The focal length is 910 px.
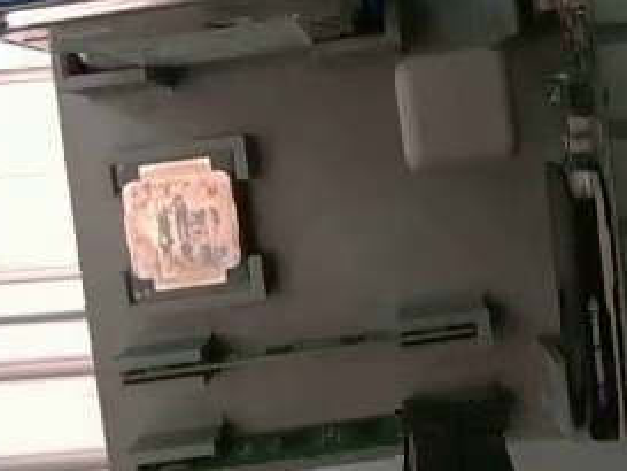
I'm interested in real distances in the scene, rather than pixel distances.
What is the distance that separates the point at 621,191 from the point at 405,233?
9.1 cm

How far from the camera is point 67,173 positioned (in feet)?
1.233

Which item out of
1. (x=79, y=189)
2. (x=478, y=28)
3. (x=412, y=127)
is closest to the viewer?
(x=412, y=127)

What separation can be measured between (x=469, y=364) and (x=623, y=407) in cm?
8.1

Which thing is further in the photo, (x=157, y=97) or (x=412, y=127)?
(x=157, y=97)

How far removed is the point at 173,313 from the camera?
374mm

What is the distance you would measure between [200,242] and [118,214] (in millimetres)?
40

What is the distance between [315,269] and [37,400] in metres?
0.128

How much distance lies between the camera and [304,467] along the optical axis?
378 millimetres

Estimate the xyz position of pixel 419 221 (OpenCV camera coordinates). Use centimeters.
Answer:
(4.3, -0.6, 36.2)

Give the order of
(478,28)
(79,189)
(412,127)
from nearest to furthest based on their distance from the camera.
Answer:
(412,127) → (478,28) → (79,189)

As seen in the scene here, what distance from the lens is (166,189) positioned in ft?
1.172

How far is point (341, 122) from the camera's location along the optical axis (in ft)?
1.183

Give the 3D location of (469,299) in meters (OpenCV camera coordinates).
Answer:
(0.063, 0.025, 0.363)

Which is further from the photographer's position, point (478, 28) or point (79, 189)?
point (79, 189)

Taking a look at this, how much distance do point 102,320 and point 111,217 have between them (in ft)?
0.138

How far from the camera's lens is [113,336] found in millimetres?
380

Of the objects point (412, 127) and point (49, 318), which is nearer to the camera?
point (412, 127)

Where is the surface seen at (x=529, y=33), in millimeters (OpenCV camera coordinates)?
(86, -81, 350)

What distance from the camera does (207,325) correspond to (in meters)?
0.374

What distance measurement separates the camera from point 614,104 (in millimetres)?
358

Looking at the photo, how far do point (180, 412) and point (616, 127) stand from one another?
212 millimetres

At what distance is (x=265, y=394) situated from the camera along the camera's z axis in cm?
37.6
